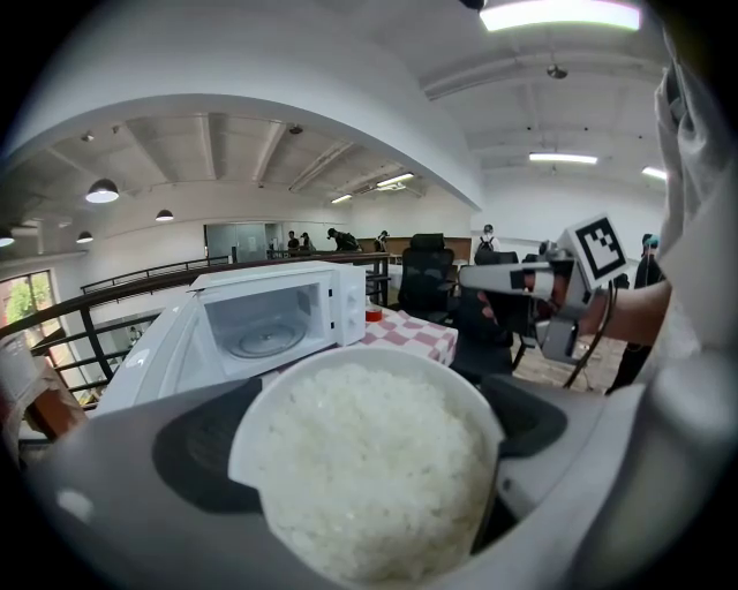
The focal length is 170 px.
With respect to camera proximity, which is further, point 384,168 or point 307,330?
point 384,168

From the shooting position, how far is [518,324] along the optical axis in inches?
7.28

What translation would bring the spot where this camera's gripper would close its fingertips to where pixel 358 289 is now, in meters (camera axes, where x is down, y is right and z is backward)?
(-0.068, -0.051, -0.405)

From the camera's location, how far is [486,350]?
0.991 metres

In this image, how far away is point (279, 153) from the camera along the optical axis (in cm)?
313.6

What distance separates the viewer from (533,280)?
139 millimetres

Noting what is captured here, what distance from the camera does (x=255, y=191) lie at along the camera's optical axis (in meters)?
4.136

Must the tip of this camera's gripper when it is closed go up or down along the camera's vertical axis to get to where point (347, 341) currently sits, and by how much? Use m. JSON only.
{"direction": "down", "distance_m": 0.095}

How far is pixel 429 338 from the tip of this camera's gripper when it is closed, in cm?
54.7

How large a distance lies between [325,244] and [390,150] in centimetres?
483.9

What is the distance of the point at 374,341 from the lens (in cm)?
58.2

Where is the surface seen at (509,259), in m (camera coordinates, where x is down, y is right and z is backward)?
(-0.266, 1.039, -1.115)

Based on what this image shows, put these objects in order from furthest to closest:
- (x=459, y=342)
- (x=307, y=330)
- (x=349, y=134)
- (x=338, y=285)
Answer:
(x=349, y=134)
(x=459, y=342)
(x=307, y=330)
(x=338, y=285)

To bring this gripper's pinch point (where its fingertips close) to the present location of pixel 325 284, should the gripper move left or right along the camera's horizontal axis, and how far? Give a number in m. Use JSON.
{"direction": "left", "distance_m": 0.139}

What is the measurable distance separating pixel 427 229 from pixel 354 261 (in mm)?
4219

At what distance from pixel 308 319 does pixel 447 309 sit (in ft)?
3.724

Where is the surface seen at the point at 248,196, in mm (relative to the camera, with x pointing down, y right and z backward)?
(-2877, -3624, -4050)

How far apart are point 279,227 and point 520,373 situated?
6.402 meters

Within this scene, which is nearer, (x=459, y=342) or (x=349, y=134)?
(x=459, y=342)

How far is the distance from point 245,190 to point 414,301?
563.1 centimetres

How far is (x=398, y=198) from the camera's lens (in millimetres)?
5340

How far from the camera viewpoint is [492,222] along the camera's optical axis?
3.680 metres

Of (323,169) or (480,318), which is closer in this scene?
(480,318)

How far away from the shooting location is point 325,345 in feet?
1.691

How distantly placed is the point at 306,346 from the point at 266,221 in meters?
5.676

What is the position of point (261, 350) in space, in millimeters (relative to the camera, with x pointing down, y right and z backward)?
(157, -309, -423)

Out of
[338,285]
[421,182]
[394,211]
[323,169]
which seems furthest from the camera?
[394,211]
